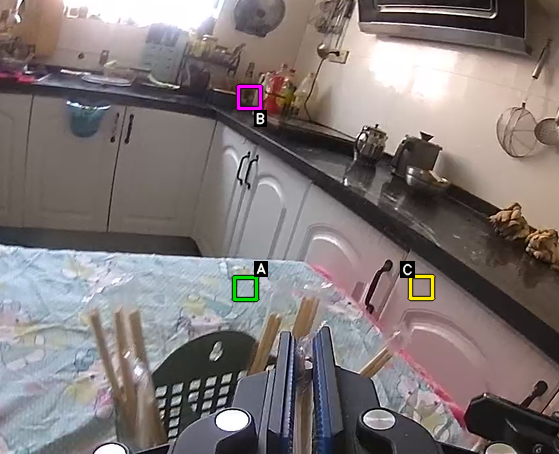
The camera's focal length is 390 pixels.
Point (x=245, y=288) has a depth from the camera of 0.662 meters.
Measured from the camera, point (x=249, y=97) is 2.100 meters away.
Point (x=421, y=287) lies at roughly 0.688 meters from the camera.
